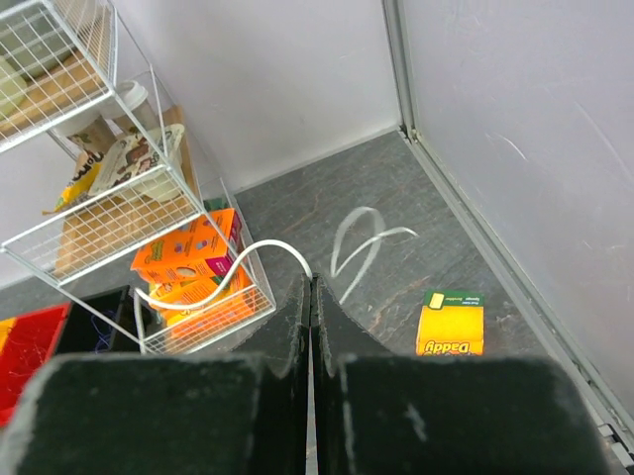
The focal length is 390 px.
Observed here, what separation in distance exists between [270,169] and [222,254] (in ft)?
1.161

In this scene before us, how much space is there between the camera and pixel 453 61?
548mm

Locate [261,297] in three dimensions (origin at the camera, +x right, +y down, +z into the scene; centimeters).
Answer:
(-8.5, 9.3, 60.5)

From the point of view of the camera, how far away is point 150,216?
46.5 cm

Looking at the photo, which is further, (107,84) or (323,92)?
(323,92)

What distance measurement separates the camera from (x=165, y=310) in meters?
0.603

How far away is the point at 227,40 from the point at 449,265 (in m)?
0.528

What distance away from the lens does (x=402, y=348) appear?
1.731 ft

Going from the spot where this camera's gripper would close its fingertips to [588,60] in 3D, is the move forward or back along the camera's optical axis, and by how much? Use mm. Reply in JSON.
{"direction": "forward", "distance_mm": 159}

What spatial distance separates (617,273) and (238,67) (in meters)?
0.642

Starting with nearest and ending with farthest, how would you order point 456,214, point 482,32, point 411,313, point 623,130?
point 623,130, point 482,32, point 411,313, point 456,214

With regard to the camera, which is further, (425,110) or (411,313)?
(425,110)

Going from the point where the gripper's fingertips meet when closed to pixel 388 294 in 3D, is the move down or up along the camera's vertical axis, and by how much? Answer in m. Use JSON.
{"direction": "down", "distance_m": 0.067}

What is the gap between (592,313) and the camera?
43.6 centimetres

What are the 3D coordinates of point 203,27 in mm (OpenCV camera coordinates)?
(-186, -352, 641)

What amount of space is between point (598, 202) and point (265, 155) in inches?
24.51

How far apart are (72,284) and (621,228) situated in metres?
0.947

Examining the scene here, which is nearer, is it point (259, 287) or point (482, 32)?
point (482, 32)

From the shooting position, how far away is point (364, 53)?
72.9 cm

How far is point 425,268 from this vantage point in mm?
593

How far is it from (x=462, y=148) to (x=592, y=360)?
0.353 m

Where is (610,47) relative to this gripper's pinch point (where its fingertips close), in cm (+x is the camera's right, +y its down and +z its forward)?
(22.1, -16.0, 13.5)

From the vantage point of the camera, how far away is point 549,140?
39.7 cm

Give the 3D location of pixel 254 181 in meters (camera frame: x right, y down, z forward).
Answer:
(-0.135, -0.125, 0.859)

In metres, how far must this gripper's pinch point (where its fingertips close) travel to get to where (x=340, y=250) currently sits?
0.517

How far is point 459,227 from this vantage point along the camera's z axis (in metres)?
0.621

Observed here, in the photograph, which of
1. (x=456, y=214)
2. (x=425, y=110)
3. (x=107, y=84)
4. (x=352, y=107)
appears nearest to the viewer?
(x=107, y=84)
